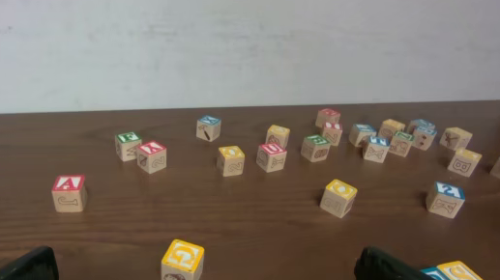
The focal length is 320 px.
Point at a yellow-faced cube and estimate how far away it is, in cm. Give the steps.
Position in the image: (340, 192)
Opposite edges: (323, 191), (352, 205)
Apparent size = sqrt((352 - 323)**2 + (205 - 191)**2) = 32 px
Actual size ~ 3.6 cm
Depth = focal length * actual size / apparent size = 320 * 3.6 / 32 = 36.0 cm
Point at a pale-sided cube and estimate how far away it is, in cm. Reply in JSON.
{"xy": [184, 258], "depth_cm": 27.0}
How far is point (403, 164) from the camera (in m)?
0.495
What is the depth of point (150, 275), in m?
0.288
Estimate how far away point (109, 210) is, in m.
0.359
